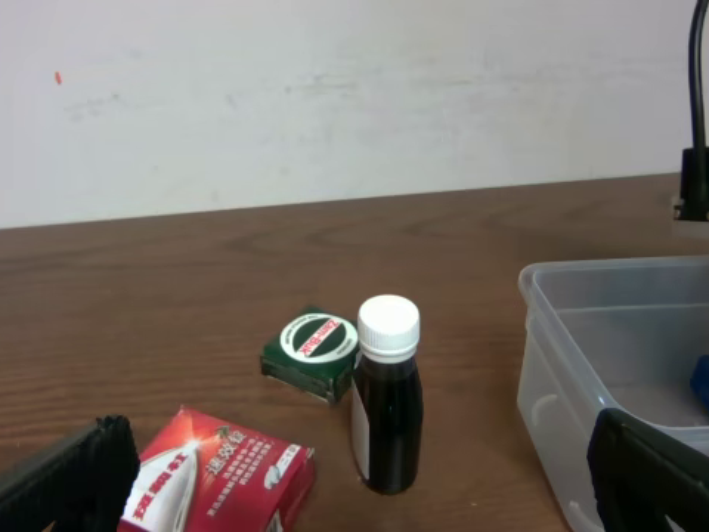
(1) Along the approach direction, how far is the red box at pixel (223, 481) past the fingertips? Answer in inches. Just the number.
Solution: 3.8
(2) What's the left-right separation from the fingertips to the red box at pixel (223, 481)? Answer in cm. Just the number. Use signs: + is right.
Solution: -6.3
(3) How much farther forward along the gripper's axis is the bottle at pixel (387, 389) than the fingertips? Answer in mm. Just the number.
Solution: 114
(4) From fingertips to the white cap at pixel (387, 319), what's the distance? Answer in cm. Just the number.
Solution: 13.2
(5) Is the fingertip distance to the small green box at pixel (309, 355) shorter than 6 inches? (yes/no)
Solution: no
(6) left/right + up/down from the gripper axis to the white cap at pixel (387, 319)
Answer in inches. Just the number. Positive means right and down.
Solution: 0.7, 1.9
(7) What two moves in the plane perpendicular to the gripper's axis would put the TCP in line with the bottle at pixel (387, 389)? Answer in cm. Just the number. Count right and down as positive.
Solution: 1.9, 8.5
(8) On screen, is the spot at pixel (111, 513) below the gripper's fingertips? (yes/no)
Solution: yes
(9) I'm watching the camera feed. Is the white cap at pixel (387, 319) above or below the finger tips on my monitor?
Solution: above
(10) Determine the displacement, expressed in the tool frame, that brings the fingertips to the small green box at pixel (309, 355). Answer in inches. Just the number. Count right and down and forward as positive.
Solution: -1.1, 5.1, 8.0
